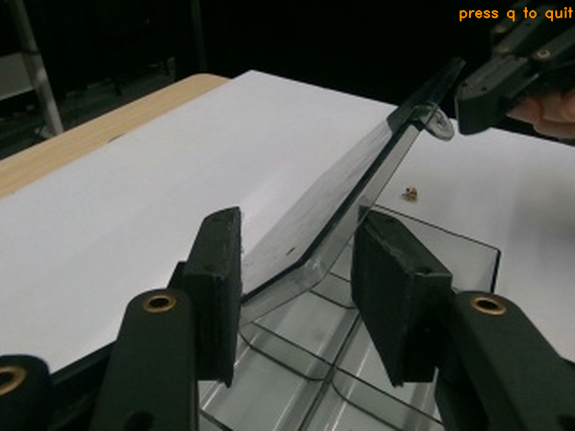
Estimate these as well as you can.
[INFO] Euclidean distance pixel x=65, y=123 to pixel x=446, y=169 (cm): 193.5
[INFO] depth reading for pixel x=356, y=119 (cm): 49.6
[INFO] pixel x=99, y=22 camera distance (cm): 204.4
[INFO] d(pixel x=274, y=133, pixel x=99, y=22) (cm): 210.6
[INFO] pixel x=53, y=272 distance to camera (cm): 26.8
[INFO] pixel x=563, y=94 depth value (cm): 22.9
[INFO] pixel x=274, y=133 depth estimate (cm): 45.4
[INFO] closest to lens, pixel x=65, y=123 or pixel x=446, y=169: pixel x=446, y=169
